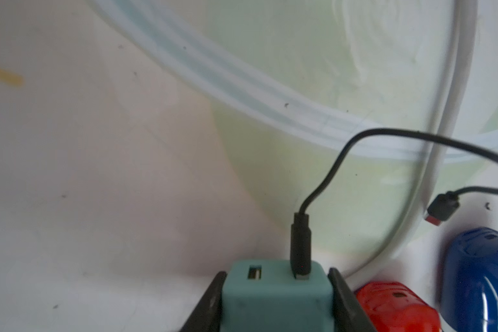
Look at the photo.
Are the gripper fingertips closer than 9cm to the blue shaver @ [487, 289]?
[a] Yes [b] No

[b] No

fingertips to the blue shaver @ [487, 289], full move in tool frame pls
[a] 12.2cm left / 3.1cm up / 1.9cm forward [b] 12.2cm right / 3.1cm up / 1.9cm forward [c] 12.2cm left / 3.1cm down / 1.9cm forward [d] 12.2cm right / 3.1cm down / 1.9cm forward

[d] 12.2cm right / 3.1cm down / 1.9cm forward

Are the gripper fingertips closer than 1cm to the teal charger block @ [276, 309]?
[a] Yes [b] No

[b] No

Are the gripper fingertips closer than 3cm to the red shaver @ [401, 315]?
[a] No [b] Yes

[a] No

